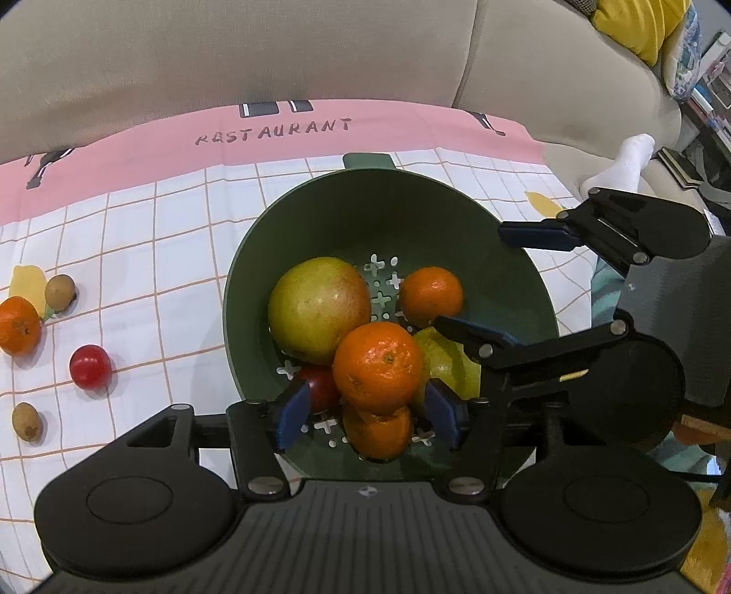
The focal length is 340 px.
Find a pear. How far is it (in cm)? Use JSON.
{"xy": [452, 370], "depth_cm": 18.6}
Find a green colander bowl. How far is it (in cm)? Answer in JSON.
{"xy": [329, 220], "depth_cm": 21.0}
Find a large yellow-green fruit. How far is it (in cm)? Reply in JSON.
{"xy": [320, 308], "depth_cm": 18.1}
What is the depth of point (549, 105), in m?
0.472
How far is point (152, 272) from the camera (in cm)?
21.5
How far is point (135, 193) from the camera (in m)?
0.239
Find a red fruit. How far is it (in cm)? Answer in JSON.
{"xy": [322, 388], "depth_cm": 19.2}
